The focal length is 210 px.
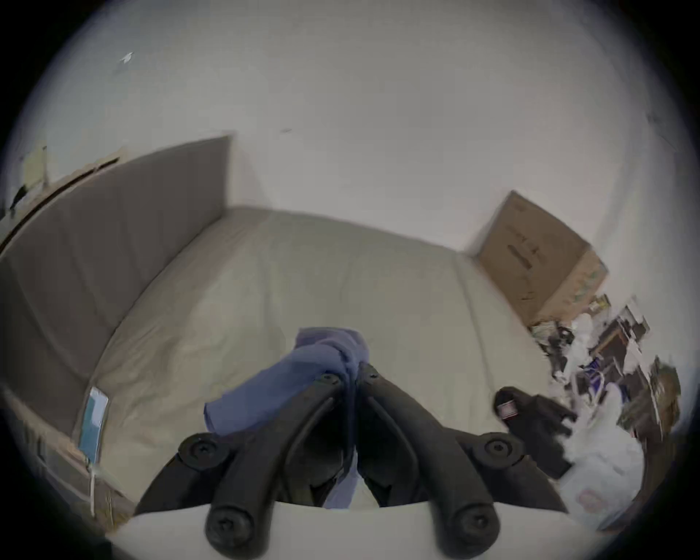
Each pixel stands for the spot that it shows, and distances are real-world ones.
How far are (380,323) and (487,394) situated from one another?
37.0 centimetres

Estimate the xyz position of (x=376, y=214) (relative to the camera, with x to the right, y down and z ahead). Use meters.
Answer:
(0.132, -0.340, 1.027)

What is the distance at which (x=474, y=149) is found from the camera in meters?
0.79

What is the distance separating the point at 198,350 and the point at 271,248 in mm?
448

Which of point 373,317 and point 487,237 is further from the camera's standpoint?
point 487,237

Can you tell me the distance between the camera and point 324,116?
712 millimetres

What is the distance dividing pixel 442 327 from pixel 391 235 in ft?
1.99

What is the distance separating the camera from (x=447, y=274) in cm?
87.9

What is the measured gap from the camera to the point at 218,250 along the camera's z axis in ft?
2.07

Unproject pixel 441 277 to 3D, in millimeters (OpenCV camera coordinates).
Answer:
(394, -15, 844)

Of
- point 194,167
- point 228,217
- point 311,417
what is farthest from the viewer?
point 228,217

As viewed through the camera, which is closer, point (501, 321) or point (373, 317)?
point (373, 317)

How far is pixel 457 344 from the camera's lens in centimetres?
55.4

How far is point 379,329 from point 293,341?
225mm

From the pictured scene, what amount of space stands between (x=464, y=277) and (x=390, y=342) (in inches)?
24.78

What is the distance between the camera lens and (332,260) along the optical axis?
0.74 metres

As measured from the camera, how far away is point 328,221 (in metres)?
1.00

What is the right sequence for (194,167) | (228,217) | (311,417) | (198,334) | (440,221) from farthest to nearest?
(440,221)
(228,217)
(194,167)
(198,334)
(311,417)

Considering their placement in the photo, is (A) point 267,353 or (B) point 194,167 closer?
(A) point 267,353

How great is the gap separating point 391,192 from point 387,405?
3.351 ft

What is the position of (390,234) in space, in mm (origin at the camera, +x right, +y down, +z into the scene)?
(213, -245, 1065)

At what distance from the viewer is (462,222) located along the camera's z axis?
105.2 cm

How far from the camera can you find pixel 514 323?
0.72 m
